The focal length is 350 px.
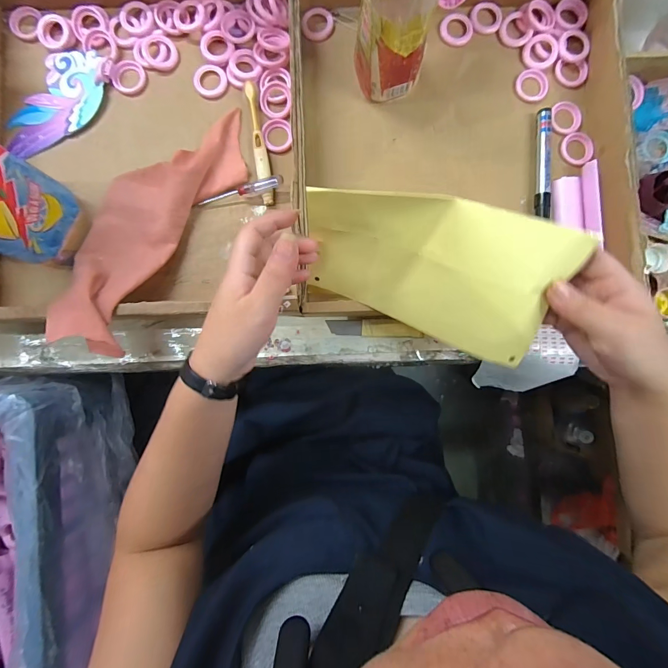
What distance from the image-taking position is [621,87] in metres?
0.361

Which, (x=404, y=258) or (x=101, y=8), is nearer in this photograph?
(x=404, y=258)

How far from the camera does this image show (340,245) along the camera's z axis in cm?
29.5

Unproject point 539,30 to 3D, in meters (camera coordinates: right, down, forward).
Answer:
(0.236, -0.349, 0.398)

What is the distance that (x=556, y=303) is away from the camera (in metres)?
0.266

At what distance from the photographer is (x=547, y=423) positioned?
913 millimetres

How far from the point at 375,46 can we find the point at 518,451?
1101 millimetres

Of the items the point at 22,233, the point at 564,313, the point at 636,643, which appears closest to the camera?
the point at 636,643

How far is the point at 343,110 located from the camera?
15.69 inches

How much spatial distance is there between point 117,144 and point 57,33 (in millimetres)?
137

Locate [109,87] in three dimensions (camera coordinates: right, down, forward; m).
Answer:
(-0.256, -0.281, 0.395)

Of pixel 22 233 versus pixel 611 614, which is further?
pixel 22 233

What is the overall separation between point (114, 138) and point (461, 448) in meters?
1.121

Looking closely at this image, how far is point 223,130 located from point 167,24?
14.1 cm

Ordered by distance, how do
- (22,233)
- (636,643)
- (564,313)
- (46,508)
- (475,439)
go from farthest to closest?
(475,439) → (46,508) → (22,233) → (564,313) → (636,643)

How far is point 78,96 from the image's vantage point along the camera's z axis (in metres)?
0.391

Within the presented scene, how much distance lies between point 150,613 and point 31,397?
0.862ft

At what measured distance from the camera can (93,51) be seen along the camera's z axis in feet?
1.284

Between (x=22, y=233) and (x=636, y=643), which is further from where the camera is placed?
(x=22, y=233)

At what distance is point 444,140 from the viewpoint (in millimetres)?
404

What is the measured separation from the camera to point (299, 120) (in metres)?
0.350

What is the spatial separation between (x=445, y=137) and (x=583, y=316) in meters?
0.267

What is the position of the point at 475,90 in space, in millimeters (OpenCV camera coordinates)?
(165, -285, 406)
